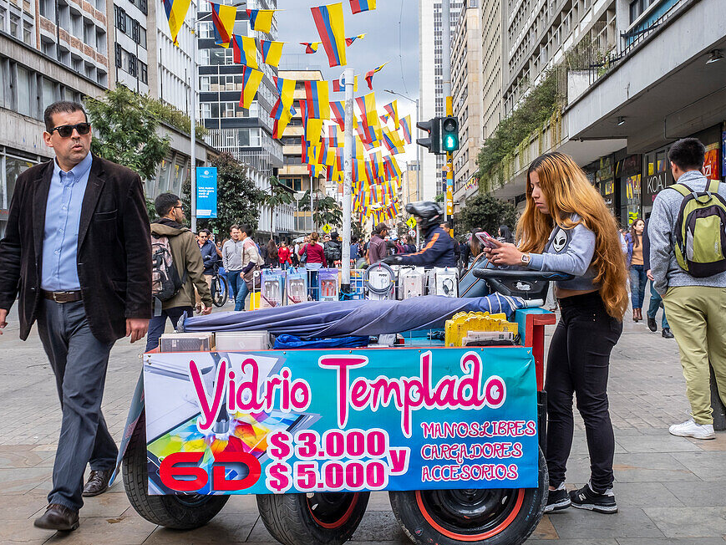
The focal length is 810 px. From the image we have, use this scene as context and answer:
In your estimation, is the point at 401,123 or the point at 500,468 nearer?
the point at 500,468

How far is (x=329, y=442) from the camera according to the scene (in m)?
3.47

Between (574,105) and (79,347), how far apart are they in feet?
72.5

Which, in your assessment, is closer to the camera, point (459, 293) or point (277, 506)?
point (277, 506)

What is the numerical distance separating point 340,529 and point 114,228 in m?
1.91

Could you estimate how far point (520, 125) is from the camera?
116 ft

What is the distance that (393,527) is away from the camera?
3989 mm

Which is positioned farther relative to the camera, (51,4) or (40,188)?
(51,4)

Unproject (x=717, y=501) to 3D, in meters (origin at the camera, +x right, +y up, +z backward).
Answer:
(1.87, -1.21, -4.22)

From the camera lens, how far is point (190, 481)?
3.52m

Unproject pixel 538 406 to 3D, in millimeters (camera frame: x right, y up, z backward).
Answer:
(786, -601, -3601)

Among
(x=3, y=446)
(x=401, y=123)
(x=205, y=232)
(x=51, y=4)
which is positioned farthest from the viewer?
(x=51, y=4)

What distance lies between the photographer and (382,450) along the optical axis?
3.46 m

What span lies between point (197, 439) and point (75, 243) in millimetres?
1300

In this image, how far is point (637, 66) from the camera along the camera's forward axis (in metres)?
17.6

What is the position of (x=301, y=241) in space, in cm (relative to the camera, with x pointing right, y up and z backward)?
(-250, 127, -3272)

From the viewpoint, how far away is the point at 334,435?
3472 millimetres

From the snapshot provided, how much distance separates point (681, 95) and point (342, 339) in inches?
679

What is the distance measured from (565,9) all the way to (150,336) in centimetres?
3724

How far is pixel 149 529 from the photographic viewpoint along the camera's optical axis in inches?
157

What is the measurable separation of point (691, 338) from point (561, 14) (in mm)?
38588

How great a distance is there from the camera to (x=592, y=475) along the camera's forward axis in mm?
4132

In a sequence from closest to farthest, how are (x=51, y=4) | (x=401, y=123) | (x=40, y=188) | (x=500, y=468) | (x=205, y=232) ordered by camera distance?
(x=500, y=468) < (x=40, y=188) < (x=205, y=232) < (x=401, y=123) < (x=51, y=4)
